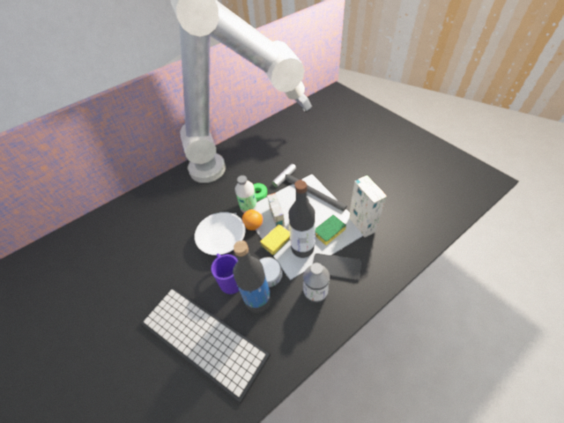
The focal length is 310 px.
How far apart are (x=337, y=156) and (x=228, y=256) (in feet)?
2.046

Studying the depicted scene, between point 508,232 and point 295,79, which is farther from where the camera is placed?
point 508,232

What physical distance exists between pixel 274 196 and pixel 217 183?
28.0 centimetres

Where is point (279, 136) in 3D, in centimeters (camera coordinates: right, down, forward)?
(-1.0, -32.5, 135.0)

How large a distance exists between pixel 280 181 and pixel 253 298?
0.493 metres

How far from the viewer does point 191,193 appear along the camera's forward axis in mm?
1182

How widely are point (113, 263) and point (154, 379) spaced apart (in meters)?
0.405

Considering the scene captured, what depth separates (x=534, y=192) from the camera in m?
2.098

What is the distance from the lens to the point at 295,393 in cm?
148.2

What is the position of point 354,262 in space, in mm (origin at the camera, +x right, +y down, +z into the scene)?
(221, 154, 950)

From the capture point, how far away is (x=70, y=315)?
92.1cm

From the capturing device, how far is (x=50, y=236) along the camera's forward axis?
1103 mm

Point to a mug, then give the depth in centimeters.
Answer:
(225, 270), 95.3 centimeters

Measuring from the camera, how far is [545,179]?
85.00 inches

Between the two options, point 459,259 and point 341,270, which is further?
point 459,259

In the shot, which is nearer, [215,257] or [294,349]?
[294,349]

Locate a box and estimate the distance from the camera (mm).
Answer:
(367, 205), 911 mm

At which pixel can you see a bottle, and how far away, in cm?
[245, 195], 102.3 cm

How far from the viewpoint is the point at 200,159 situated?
3.701ft

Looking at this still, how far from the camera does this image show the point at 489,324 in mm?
1609
